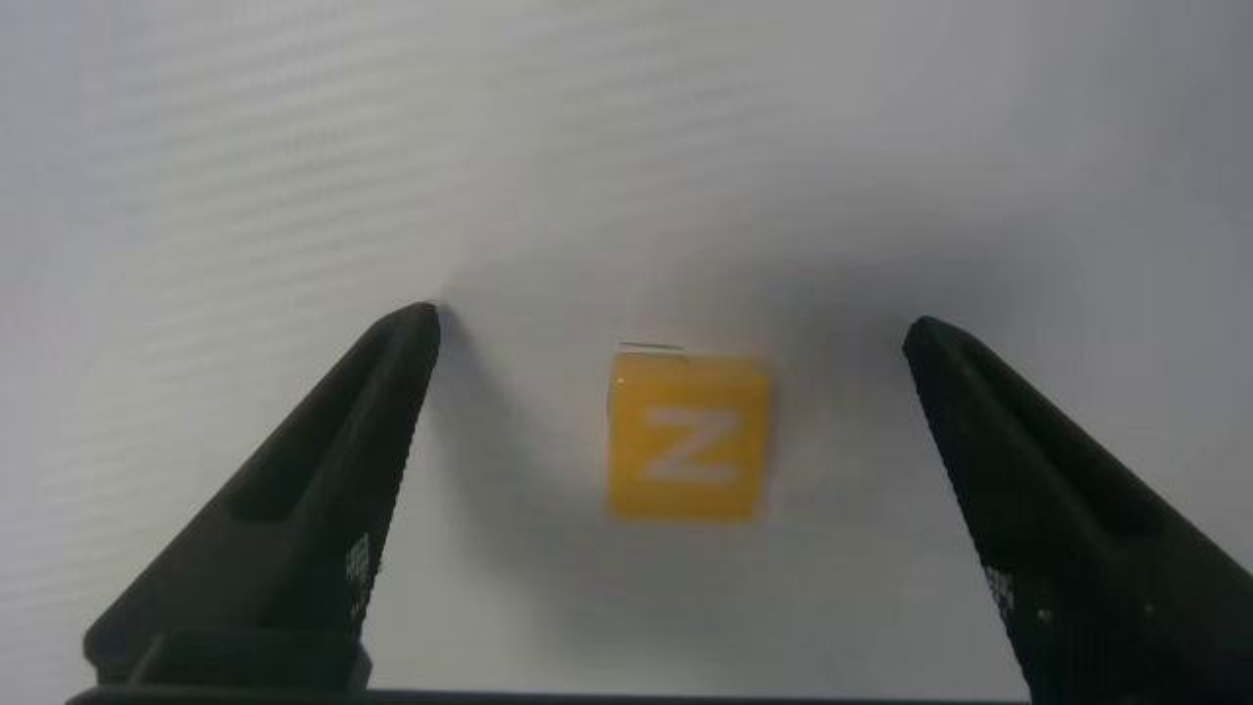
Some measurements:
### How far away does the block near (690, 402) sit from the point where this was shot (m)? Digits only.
0.117

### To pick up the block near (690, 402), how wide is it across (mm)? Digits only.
29

